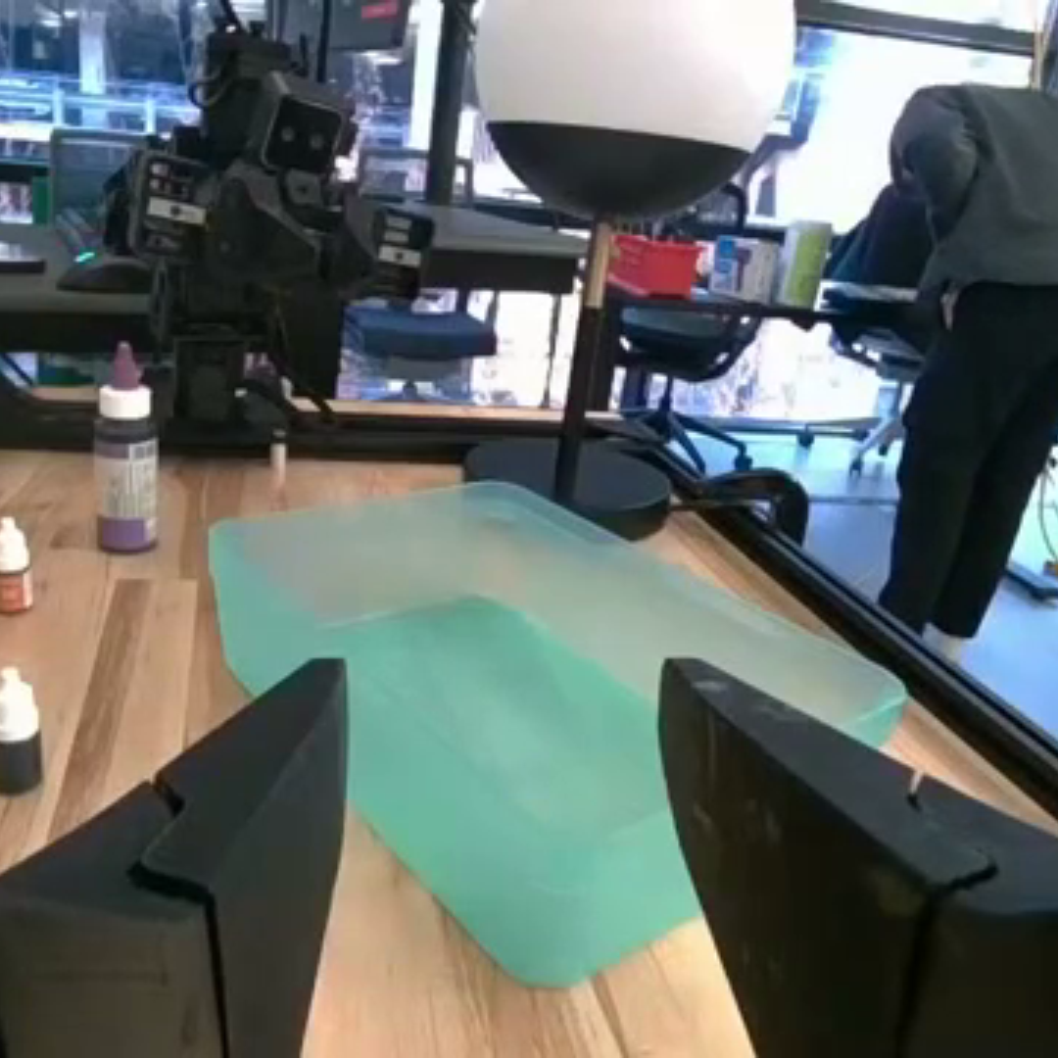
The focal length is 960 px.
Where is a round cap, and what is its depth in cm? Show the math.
Position in the image: (13, 721)
Edge pixels: (13, 668), (13, 742)
Size in the image = 742 - 668 = 74 px
True size: about 2.7 cm
Distance from the camera = focal length * true size / size in the image = 960 * 2.7 / 74 = 35.0 cm
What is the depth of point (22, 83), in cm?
290.3
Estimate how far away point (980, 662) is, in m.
2.419
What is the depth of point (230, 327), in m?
0.712
